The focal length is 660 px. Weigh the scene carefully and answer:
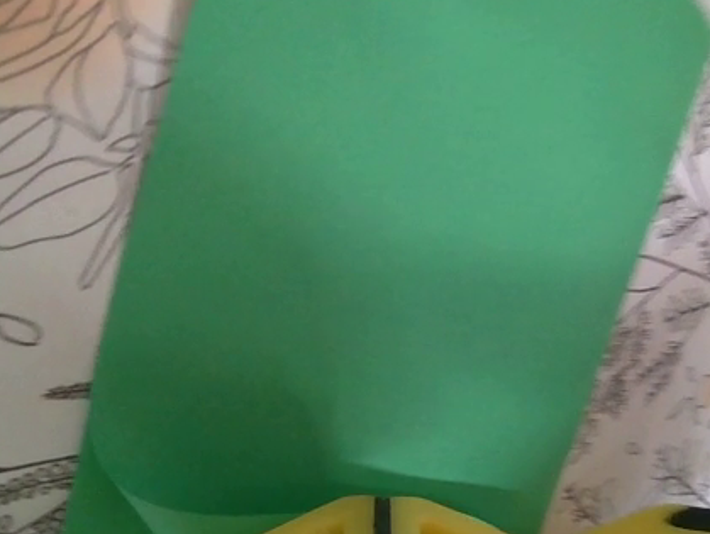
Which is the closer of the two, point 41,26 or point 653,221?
point 41,26

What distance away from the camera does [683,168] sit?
0.14 metres

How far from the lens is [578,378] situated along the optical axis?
132 millimetres

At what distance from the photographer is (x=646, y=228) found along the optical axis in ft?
0.44

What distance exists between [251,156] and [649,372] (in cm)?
10.6

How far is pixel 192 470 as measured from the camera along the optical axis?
90mm

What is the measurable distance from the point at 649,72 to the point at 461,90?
0.05 meters

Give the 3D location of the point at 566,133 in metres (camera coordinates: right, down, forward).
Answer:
(0.038, -0.024, 0.117)

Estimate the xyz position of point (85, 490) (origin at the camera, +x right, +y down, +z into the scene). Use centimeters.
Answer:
(-3.4, 2.9, 8.4)

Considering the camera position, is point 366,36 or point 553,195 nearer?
point 366,36

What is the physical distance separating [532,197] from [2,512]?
0.303 ft

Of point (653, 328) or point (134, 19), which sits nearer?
point (134, 19)

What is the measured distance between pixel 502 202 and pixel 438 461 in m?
0.05

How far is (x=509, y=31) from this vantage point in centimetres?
10.6

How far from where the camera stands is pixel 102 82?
77 millimetres

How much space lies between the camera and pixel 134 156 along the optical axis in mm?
80

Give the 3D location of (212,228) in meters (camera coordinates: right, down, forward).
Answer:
(-0.018, -0.005, 0.086)

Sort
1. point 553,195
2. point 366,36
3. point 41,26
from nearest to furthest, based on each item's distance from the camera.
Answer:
point 41,26
point 366,36
point 553,195

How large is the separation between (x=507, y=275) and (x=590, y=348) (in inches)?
1.21

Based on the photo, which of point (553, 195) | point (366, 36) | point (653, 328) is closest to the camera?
point (366, 36)

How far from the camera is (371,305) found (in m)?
0.10

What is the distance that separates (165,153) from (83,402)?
0.106 feet

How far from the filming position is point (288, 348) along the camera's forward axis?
95 mm
